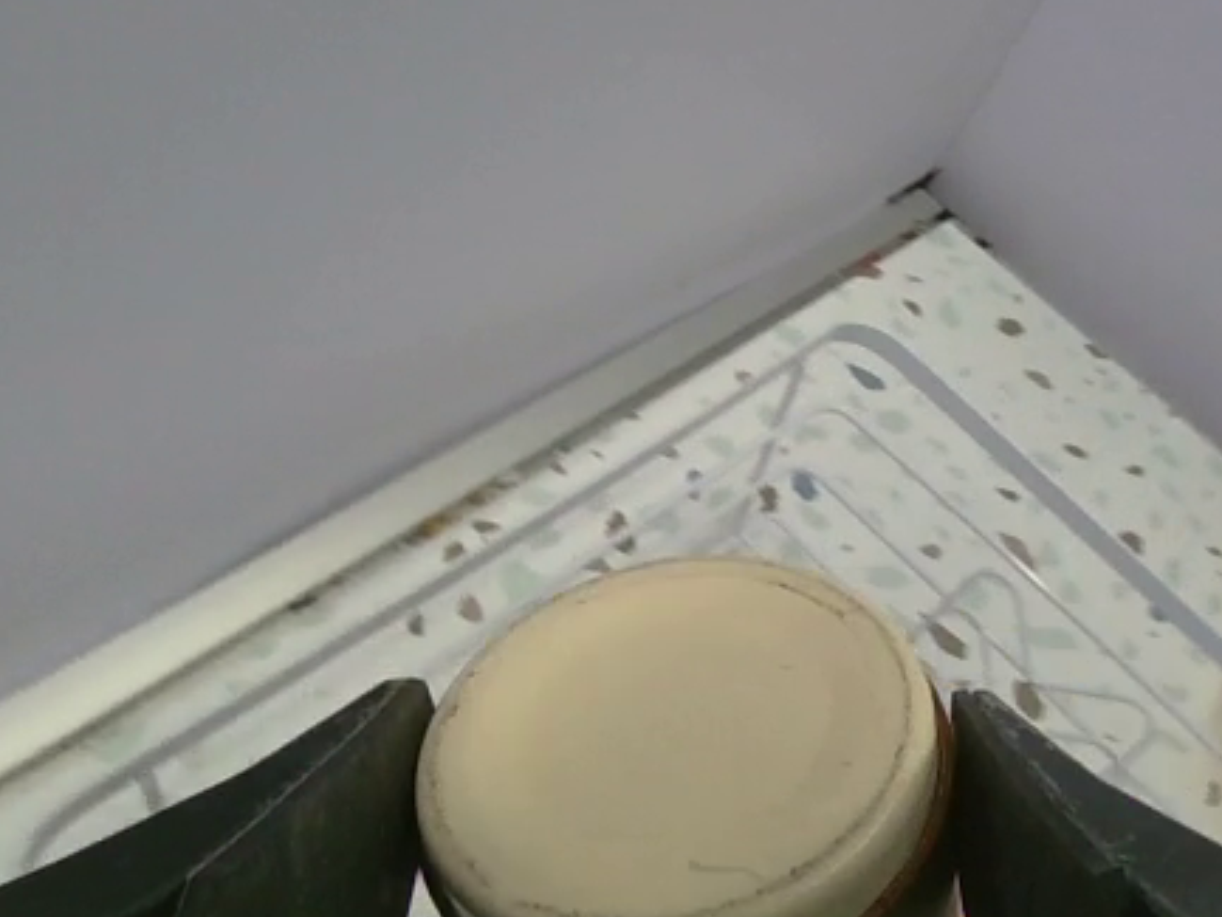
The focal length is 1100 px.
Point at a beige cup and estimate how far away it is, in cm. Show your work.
Pixel: (687, 777)
Edge pixels: (448, 915), (948, 866)
Apparent size = √((948 - 448)² + (915 - 866)²) = 502 px
Actual size ≈ 5.7 cm
Depth = focal length · actual size / apparent size = 1100 · 5.7 / 502 = 12.5 cm
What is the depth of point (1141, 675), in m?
0.510
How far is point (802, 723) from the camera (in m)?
0.130
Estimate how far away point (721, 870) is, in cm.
11.5
